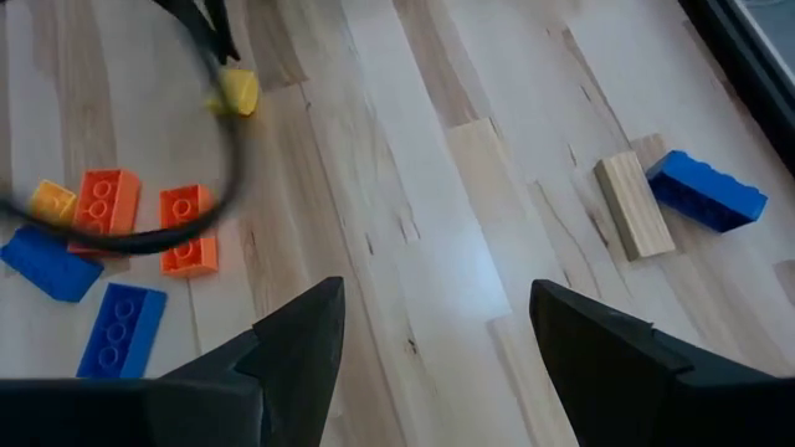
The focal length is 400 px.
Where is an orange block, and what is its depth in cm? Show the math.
Location: (112, 185)
Edges: (101, 234), (112, 170)
Span in pixels = √((112 − 101)² + (234 − 170)²) = 65 px
True span ≈ 5.0 cm
Distance from the camera = focal length × true span / span in pixels = 400 × 5.0 / 65 = 30.8 cm
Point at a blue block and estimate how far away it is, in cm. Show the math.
Location: (133, 304)
Edges: (95, 326), (152, 345)
Span in pixels = √((152 − 95)² + (345 − 326)²) = 60 px
True span ≈ 3.9 cm
Distance from the camera = focal length × true span / span in pixels = 400 × 3.9 / 60 = 26.0 cm
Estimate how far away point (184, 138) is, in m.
0.334
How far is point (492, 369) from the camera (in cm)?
26.9
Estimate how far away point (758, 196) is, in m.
0.256
